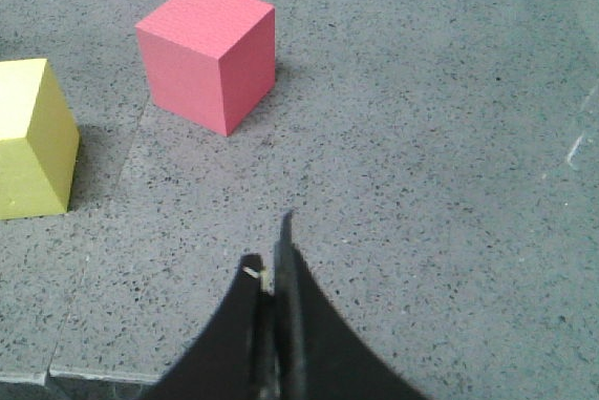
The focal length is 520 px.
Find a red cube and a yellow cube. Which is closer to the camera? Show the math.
Red cube: pixel (207, 44), depth ≈ 28.8 cm
Yellow cube: pixel (4, 130), depth ≈ 24.5 cm
Comparison: 24.5 < 28.8
Answer: yellow cube
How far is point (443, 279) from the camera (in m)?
0.26
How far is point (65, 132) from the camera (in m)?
0.30
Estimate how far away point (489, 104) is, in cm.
34.1
